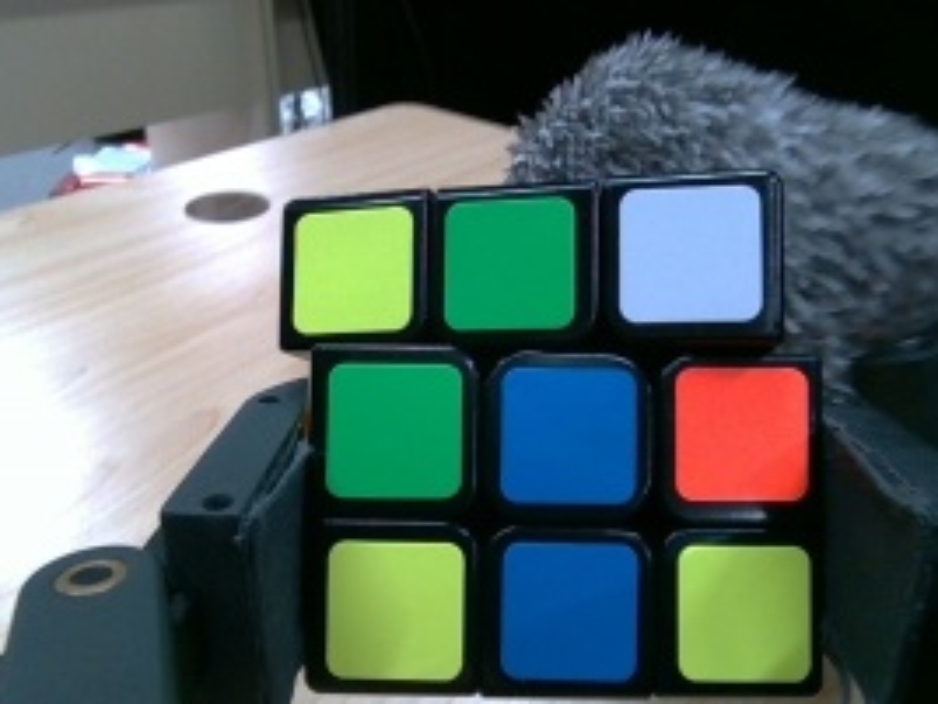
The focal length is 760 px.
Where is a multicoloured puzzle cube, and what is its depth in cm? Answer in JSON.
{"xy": [568, 506], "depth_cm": 8.7}
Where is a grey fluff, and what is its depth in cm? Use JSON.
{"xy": [918, 229], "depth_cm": 12.1}
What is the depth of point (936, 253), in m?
0.121
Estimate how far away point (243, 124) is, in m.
1.753
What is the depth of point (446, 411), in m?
0.088
